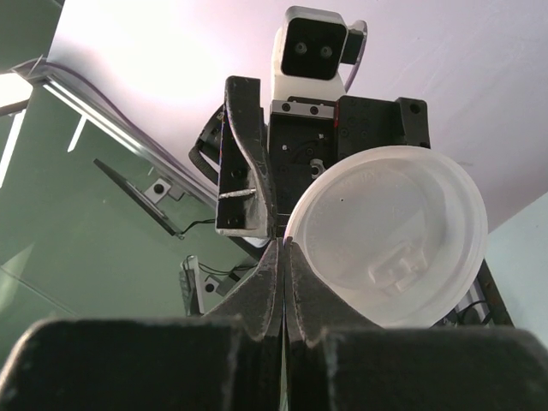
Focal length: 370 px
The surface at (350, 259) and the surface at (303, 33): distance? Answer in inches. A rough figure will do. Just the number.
7
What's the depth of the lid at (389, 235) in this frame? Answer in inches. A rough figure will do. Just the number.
6
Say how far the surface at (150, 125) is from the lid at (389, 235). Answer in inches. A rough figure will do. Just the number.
31
